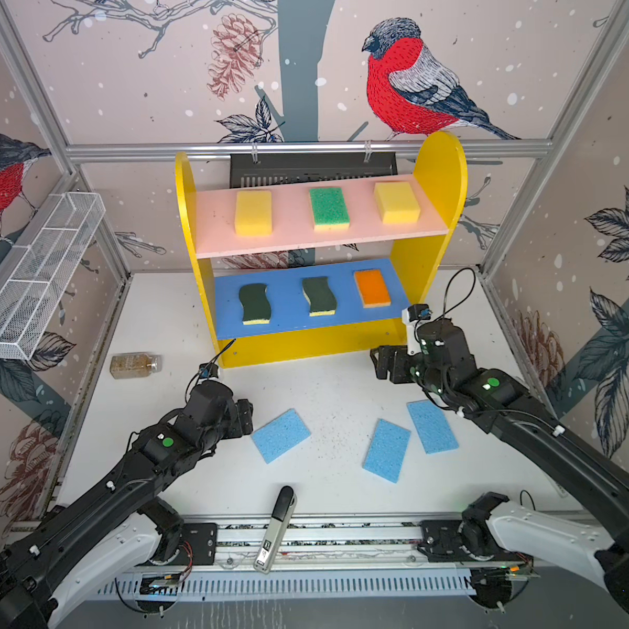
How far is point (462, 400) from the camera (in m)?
0.550
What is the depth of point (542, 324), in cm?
100.7
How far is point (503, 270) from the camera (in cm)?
121.7
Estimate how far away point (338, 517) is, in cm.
79.2
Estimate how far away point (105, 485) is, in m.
0.498
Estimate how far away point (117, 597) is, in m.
0.697
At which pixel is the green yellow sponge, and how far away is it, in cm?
(329, 214), 73.9 cm
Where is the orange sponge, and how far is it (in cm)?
(373, 292), 96.7 cm
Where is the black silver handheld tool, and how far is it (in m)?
(283, 510), 0.745 m
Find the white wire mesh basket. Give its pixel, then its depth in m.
(11, 327), 0.708 m
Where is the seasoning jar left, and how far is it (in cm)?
(129, 365), 96.1 cm
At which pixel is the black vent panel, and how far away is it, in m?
(247, 171), 0.956 m
